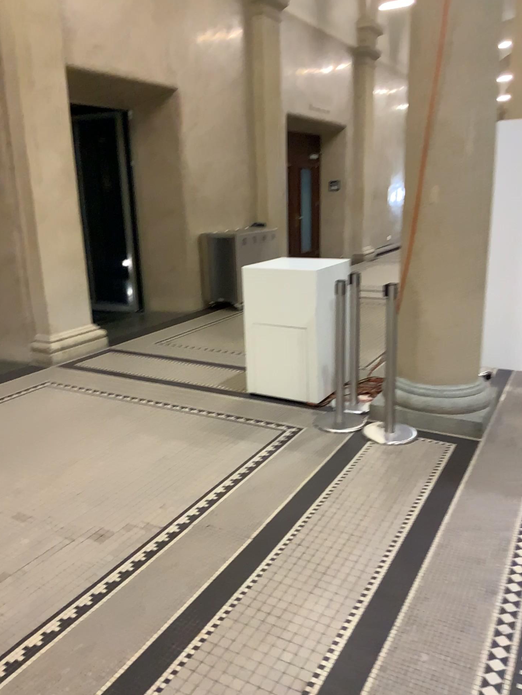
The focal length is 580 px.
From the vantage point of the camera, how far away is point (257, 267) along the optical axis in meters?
4.21

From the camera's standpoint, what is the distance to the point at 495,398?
153 inches

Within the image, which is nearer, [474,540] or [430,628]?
[430,628]

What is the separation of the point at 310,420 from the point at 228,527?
1336mm

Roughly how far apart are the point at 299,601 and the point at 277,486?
34.6 inches

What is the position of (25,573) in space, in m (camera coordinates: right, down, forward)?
(-0.97, 0.93, 2.40)

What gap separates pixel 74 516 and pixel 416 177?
2.69 m

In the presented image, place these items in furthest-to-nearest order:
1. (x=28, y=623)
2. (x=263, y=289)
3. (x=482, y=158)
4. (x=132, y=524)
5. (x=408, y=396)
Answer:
(x=263, y=289) → (x=408, y=396) → (x=482, y=158) → (x=132, y=524) → (x=28, y=623)

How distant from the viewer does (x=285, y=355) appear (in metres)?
4.22

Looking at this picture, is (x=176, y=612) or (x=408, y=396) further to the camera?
(x=408, y=396)

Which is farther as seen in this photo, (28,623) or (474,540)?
(474,540)

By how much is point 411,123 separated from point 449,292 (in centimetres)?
108

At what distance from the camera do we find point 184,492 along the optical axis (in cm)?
302

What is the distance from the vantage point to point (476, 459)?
3.26 metres

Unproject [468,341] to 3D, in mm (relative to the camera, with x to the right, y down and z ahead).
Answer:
(1307, -37, 3669)

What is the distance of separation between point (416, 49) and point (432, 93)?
329 mm

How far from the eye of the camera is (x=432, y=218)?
11.4 feet

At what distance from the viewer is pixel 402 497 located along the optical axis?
9.51 ft

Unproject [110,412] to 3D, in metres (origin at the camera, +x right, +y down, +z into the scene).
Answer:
(-1.06, 0.46, 4.11)

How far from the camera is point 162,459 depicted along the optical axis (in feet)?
11.1

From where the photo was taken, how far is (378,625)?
2.07m

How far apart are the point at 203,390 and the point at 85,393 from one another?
91cm

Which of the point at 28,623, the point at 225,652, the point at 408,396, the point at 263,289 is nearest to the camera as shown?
the point at 225,652
